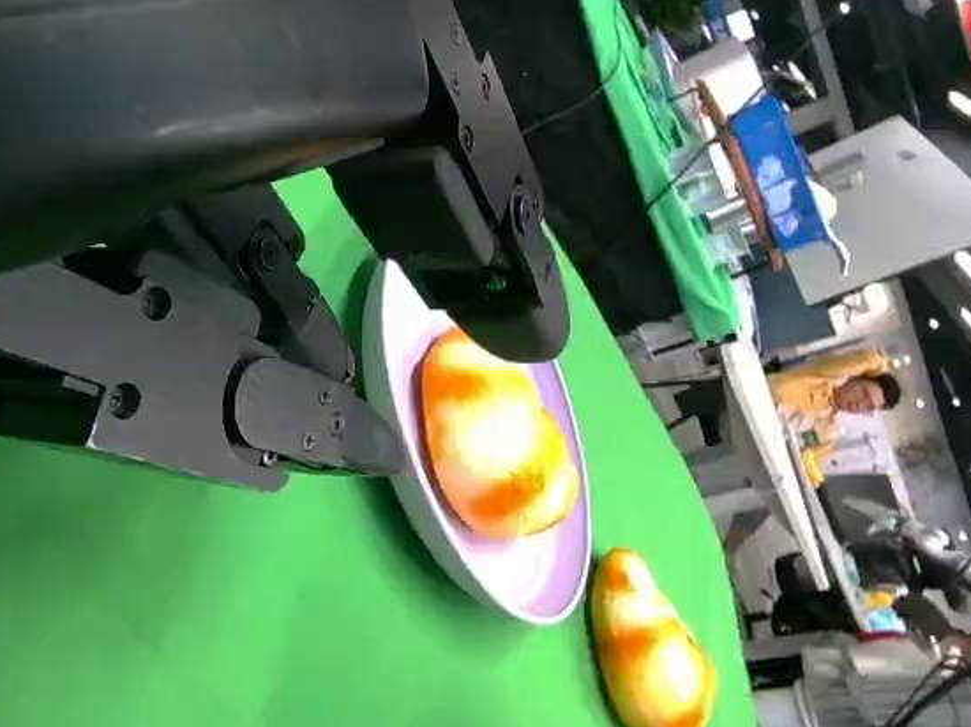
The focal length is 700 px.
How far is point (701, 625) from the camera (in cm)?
59.6
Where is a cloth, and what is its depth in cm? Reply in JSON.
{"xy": [53, 588], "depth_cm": 14.7}
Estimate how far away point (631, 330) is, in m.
1.116
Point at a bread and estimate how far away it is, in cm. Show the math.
Location: (505, 473)
Edge pixels: (445, 335), (533, 531)
Size in the image = sqrt((533 - 445)**2 + (531 - 335)**2) = 215 px
Physical size ~ 9.5 cm
Depth = focal length * physical size / size in the image = 700 * 9.5 / 215 = 30.9 cm
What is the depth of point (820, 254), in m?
1.306
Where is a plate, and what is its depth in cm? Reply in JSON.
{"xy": [532, 576], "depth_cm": 33.4}
